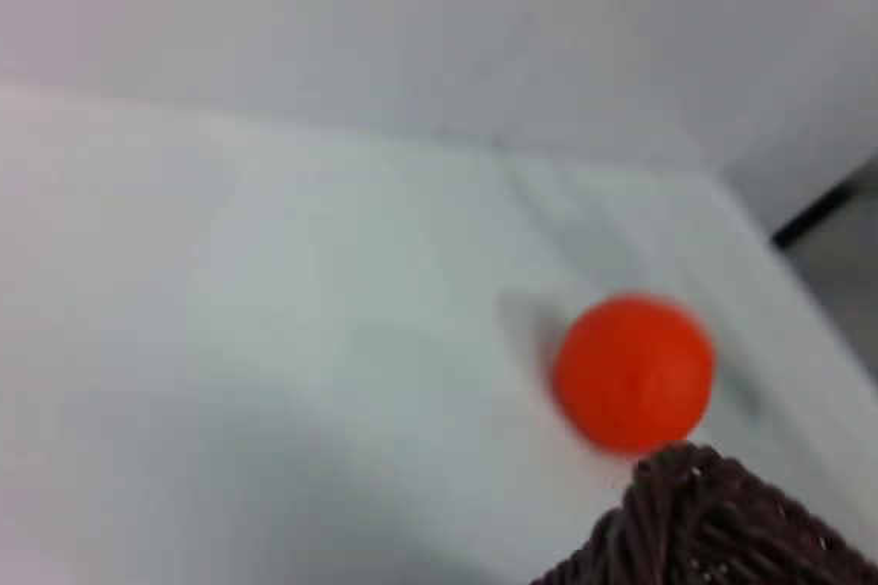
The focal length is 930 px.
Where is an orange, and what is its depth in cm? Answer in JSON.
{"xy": [634, 374], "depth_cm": 45.3}
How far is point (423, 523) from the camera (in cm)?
37.1
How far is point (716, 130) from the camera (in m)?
0.758
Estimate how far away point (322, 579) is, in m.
0.324
